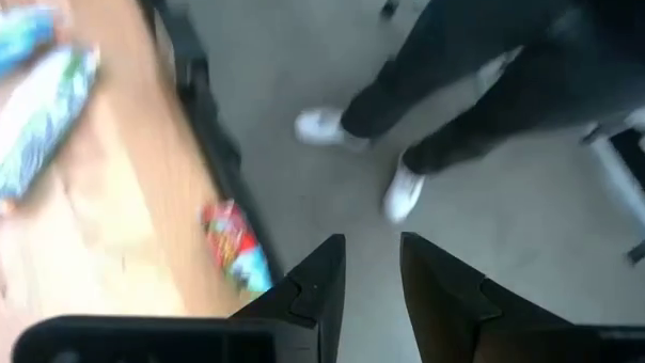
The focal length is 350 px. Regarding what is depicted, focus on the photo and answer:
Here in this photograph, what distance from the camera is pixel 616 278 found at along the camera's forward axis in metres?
1.239

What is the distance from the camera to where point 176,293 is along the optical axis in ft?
0.847

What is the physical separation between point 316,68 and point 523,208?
35.50 inches

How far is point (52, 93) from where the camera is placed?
0.261m

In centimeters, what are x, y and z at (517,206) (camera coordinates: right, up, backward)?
(70.7, -9.1, -122.9)

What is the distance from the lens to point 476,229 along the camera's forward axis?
115.8cm

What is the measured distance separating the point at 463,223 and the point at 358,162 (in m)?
0.413

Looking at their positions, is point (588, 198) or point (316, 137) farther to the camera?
point (588, 198)

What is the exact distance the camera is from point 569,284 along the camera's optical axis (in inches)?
46.61

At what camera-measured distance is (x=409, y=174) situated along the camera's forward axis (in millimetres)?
1060

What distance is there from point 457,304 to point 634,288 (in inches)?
66.49

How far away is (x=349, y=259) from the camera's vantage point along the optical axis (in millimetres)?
1035

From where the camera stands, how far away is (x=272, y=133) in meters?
1.108

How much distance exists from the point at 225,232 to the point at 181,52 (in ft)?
0.450

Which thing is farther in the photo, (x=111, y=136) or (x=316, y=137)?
(x=316, y=137)

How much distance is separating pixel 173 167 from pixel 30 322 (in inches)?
5.50

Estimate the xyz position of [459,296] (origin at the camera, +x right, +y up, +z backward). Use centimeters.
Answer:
(2.6, -2.2, -6.4)

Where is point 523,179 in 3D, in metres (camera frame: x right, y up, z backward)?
(0.756, 0.006, -1.274)

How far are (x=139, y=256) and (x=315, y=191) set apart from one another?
0.826 meters

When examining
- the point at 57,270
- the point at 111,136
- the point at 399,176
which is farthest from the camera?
the point at 399,176

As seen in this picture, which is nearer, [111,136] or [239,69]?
[111,136]

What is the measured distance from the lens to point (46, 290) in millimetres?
235

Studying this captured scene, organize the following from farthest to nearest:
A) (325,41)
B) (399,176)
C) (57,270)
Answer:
(325,41) > (399,176) > (57,270)
